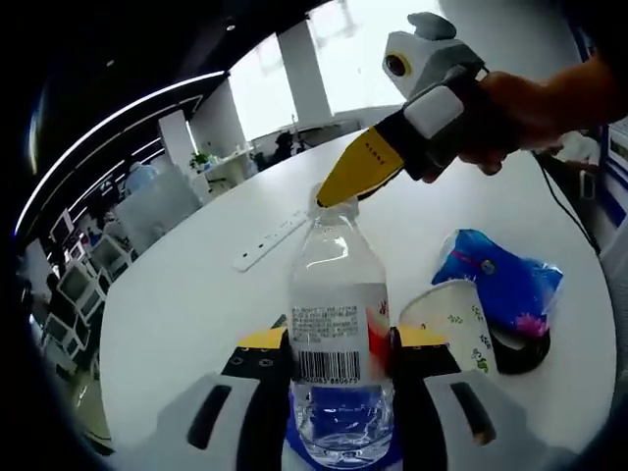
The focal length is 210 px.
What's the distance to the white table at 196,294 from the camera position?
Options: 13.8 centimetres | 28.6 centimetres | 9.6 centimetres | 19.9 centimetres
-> 28.6 centimetres
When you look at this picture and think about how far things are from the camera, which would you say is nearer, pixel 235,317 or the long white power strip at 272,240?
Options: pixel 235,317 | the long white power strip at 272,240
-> pixel 235,317
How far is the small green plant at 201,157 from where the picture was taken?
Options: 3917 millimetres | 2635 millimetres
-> 2635 millimetres
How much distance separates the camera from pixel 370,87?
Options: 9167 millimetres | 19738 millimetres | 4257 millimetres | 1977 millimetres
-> 1977 millimetres
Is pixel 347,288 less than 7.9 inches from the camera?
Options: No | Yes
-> Yes
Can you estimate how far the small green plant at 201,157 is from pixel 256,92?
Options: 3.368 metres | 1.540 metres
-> 1.540 metres
